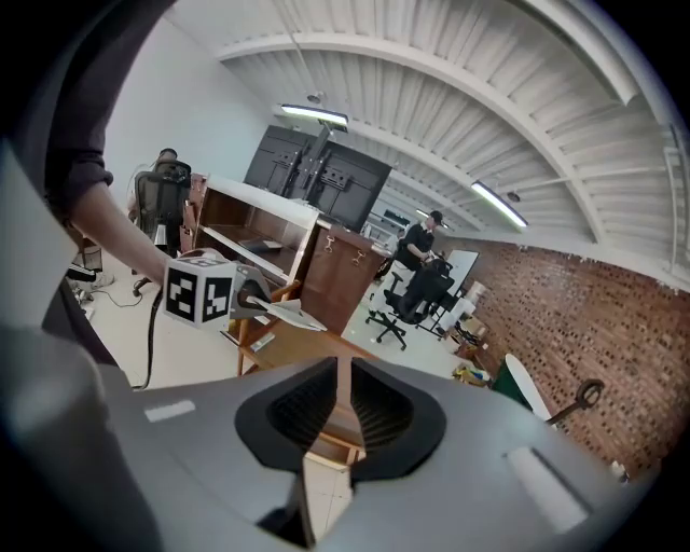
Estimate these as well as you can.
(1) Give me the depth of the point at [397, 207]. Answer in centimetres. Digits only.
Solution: 434.7
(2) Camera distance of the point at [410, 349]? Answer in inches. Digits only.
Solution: 79.6
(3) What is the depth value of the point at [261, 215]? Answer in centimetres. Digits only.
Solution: 110.6
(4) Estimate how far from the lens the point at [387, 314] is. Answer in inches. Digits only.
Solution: 98.3
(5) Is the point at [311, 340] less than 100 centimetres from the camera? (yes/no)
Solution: Yes.
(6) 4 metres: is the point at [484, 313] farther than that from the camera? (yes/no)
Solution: No.
